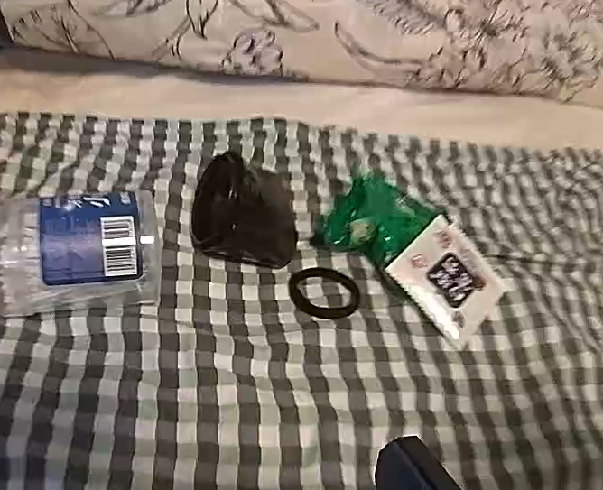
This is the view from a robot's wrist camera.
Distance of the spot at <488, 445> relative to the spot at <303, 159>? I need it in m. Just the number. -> 0.240
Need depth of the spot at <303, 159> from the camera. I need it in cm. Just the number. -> 41.3
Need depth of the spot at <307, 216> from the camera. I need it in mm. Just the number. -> 369
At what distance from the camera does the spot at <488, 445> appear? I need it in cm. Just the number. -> 26.6
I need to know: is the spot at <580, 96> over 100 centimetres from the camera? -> No.
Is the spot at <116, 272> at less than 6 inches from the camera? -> No.
